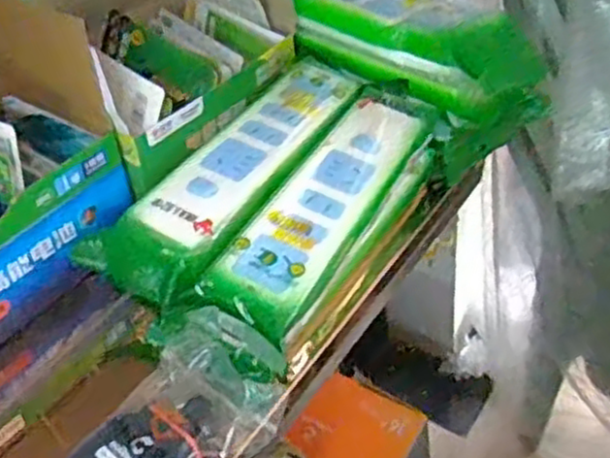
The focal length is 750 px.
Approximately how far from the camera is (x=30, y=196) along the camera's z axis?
44.0cm

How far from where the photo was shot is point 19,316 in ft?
1.543

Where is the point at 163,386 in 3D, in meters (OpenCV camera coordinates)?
(-0.078, 0.088, 0.414)

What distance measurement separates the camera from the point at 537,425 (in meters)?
1.137

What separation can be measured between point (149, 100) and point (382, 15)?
17.8 centimetres

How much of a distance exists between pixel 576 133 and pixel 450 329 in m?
0.679

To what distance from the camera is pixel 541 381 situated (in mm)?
1091

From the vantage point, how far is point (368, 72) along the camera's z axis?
0.561 meters

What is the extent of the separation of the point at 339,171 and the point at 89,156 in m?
0.157

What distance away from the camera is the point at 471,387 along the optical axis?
4.119ft

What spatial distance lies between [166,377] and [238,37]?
0.971 ft

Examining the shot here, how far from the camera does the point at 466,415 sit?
1.261 meters

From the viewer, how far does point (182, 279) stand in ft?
1.390

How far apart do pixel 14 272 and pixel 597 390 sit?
2.437 ft

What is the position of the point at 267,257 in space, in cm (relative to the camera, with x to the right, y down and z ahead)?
(-2.1, 1.6, 42.0)

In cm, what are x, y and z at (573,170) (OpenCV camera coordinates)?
(23.2, -5.0, 64.0)

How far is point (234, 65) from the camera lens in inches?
22.03
